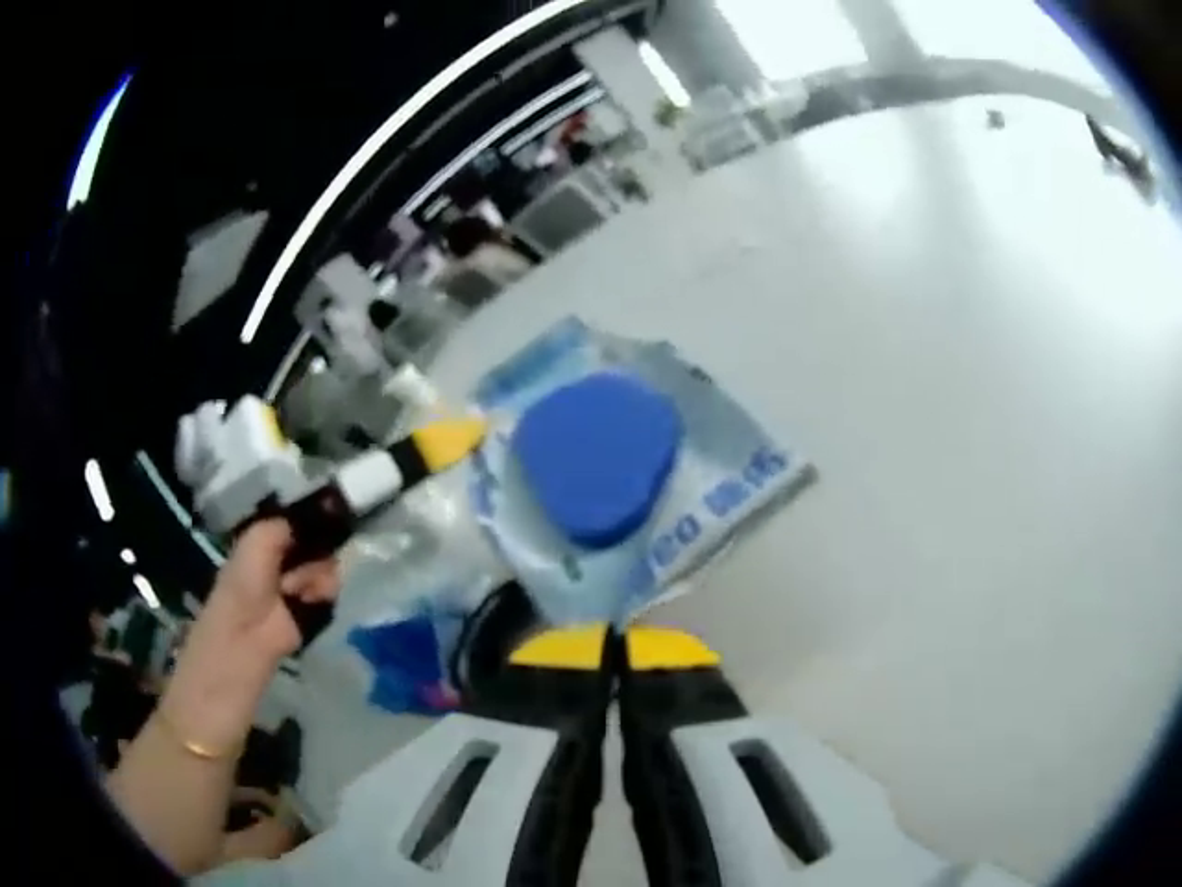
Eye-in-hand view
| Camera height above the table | 17.2 cm |
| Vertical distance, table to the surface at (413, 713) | 0.0 cm |
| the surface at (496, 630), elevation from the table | 1.5 cm |
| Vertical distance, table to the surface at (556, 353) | 8.8 cm |
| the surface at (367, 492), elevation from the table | 12.4 cm |
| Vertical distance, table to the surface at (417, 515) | 3.5 cm |
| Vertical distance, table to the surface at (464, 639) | 2.7 cm |
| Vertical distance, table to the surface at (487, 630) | 1.9 cm |
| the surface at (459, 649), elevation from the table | 2.8 cm |
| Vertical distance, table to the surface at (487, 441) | 8.5 cm |
